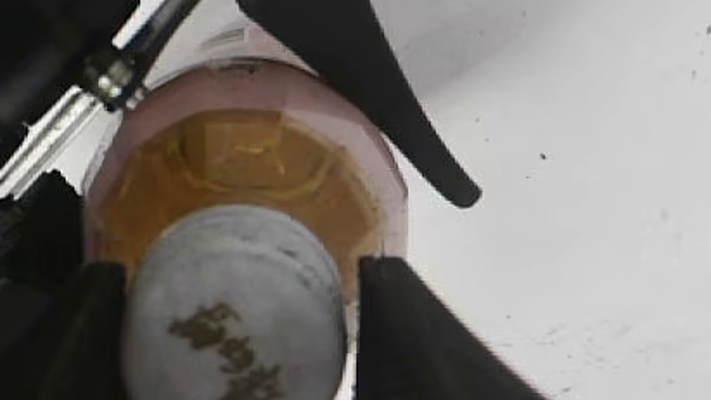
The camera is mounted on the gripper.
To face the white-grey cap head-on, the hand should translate 0.1 in left and 0.5 in up.
